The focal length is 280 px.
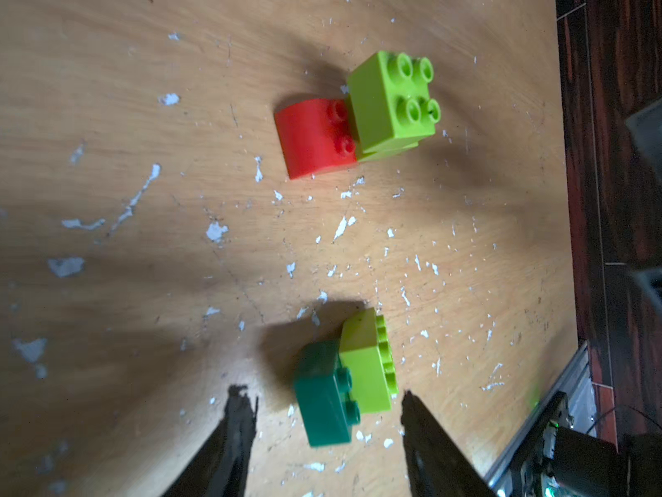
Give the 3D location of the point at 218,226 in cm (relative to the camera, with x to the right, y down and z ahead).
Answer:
(-5.0, -0.9, 12.2)

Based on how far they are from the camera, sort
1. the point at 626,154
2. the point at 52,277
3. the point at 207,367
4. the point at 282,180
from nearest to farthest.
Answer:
the point at 52,277
the point at 207,367
the point at 282,180
the point at 626,154

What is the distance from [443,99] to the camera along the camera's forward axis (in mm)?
252

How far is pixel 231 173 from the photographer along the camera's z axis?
127 mm

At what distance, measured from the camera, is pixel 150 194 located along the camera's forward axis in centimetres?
10.6

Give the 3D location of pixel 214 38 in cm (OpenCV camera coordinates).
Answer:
(-5.3, -8.9, 12.5)

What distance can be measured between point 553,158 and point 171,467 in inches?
24.01

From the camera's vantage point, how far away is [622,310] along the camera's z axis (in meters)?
0.527

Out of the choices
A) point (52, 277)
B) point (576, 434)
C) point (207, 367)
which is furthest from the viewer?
point (576, 434)

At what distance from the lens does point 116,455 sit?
0.096m

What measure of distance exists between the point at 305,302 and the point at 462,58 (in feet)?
0.913

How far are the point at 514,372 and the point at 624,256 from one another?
0.385 metres

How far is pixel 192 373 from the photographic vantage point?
11.3 cm

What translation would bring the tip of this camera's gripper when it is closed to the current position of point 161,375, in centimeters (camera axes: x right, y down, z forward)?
(-6.3, -0.5, 1.1)

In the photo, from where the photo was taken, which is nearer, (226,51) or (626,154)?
(226,51)

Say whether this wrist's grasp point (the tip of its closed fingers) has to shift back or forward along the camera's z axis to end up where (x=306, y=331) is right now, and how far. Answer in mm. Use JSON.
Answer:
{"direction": "forward", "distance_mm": 55}

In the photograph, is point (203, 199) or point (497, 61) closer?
point (203, 199)

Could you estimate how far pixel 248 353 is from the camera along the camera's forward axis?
0.128 m

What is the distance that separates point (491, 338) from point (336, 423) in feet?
0.784

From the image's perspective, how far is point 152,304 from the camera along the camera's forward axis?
105mm

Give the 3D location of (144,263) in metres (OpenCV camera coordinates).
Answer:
(-0.071, 0.005, 0.104)

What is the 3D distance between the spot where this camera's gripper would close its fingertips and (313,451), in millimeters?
75

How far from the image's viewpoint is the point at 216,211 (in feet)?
0.400

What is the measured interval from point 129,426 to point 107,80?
119 mm

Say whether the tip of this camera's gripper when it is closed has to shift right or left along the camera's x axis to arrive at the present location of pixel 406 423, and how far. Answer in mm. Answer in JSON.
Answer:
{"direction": "right", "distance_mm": 27}

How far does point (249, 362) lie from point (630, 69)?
2.444 ft

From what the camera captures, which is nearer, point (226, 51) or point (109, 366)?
point (109, 366)
